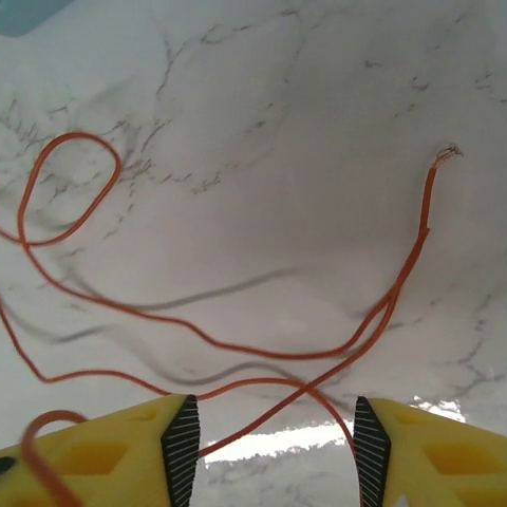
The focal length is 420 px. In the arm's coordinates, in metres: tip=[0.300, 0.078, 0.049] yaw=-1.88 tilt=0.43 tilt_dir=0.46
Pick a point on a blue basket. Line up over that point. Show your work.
Blue basket: at (13, 18)
Spot straight below the gripper: (316, 351)
Error right in the image ≈ -0.095 m
Error up in the image ≈ 0.104 m
Image right, in the arm's axes = (cos(yaw), sin(yaw)) = (cos(-1.88), sin(-1.88)) = (-0.304, -0.953)
Image up, in the arm's axes = (-sin(yaw), cos(yaw)) = (0.953, -0.304)
Move = error right * image right + error up * image up = -0.095 * (-0.304, -0.953) + 0.104 * (0.953, -0.304) = (0.128, 0.059) m
Goal = tip + move = (0.300, 0.078) + (0.128, 0.059) = (0.428, 0.137) m
Distance to move = sqrt(0.128^2 + 0.059^2) = 0.141 m
Lined up before moving (within 0.02 m)? 0.141 >= 0.02, so no
